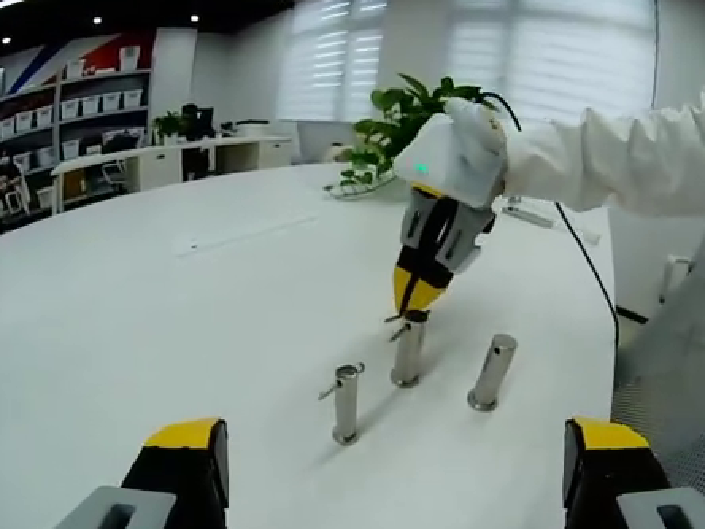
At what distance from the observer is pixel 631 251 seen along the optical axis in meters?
1.670

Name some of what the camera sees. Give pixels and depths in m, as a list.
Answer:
- potted plant [400, 113]: 0.897 m

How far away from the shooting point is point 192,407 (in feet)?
0.734

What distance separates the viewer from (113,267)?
1.390 feet

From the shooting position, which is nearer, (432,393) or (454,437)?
(454,437)

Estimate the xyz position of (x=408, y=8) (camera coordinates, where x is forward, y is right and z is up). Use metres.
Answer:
(2.354, 0.428, 2.312)

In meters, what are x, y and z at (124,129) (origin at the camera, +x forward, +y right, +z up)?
(3.642, -3.243, 1.893)

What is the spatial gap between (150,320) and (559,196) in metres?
0.436

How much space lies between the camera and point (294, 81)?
354.4 cm

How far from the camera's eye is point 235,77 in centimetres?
434.6

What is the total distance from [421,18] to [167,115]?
2.461 meters

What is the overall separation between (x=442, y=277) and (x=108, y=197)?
14.525 ft

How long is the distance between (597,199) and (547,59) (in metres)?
2.343

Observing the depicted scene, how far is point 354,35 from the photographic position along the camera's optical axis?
282.9 cm

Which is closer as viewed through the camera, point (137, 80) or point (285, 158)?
point (285, 158)

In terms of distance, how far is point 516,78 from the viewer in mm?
1957

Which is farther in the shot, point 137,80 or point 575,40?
point 137,80

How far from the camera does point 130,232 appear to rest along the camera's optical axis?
1.842ft
